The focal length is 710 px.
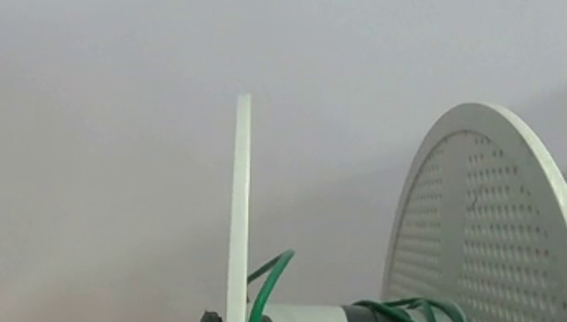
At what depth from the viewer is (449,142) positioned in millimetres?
209

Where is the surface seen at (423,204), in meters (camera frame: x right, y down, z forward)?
(0.044, 0.014, 0.226)

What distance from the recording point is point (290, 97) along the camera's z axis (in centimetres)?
53.7

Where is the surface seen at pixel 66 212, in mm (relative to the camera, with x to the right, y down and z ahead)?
(-166, 40, 531)

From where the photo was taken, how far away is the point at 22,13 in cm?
43.6

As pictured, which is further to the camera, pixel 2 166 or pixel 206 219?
pixel 206 219

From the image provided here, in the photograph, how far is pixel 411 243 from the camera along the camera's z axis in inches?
9.13

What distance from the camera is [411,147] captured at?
60.6cm

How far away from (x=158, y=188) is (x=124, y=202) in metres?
0.029

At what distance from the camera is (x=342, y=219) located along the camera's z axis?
2.076 feet

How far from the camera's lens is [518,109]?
2.034 feet

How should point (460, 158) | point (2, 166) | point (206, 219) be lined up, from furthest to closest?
point (206, 219) → point (2, 166) → point (460, 158)

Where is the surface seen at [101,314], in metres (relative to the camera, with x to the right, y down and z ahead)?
(-0.161, 0.135, 0.608)

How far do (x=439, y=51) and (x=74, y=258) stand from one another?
32.8 centimetres

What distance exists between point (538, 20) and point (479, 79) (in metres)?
0.060

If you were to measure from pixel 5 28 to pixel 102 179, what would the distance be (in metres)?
0.134

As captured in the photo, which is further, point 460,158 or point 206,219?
point 206,219

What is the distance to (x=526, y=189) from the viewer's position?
0.160 metres

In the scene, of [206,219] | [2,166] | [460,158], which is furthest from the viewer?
[206,219]

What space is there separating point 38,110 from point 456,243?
354mm

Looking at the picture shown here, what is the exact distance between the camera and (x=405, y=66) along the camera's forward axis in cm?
55.5

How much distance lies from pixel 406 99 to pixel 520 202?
42.0cm
